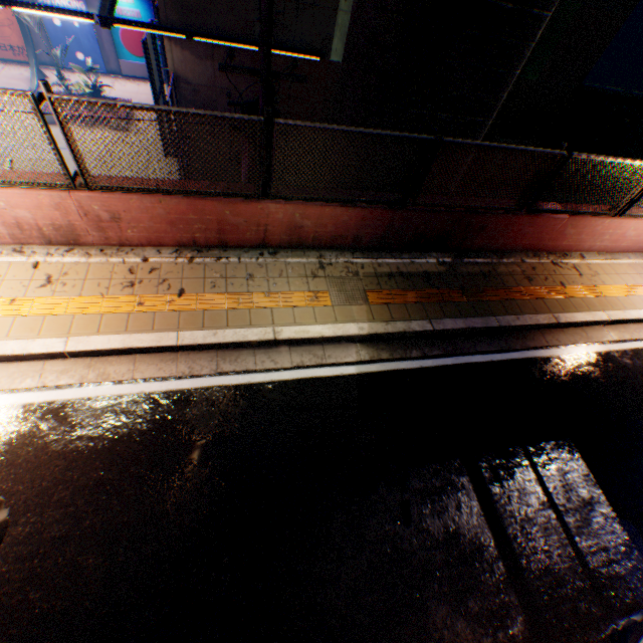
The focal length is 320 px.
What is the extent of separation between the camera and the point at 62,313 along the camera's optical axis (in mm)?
4520

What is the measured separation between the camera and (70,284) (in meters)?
4.82

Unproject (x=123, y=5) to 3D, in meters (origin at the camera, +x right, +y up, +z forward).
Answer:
(-11.63, 18.52, 18.84)

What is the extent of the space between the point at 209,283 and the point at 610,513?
6800 millimetres

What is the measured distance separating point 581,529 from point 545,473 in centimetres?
72

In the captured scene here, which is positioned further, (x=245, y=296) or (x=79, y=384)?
(x=245, y=296)

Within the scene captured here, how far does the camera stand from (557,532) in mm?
4215

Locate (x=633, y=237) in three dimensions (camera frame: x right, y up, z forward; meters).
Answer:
(7.55, 2.03, 7.78)

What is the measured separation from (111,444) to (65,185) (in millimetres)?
3515

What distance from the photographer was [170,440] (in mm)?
4023

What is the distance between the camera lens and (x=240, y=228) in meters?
5.51

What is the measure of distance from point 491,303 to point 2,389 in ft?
25.4

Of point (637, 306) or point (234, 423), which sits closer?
point (234, 423)

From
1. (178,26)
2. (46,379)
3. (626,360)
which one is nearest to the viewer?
(46,379)

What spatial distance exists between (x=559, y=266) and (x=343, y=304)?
5.54 meters

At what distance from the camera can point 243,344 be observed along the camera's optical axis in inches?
191

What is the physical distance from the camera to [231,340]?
4766 millimetres

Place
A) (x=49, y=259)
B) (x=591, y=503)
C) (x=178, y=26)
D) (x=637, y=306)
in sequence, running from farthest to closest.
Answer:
(x=178, y=26) → (x=637, y=306) → (x=49, y=259) → (x=591, y=503)

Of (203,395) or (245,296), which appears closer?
(203,395)

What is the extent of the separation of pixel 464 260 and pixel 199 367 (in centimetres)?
570

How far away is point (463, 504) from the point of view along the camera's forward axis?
4211mm

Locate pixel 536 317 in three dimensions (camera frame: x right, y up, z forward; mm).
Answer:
(4178, 68, 6262)

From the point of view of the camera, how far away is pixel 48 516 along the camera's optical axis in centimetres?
339
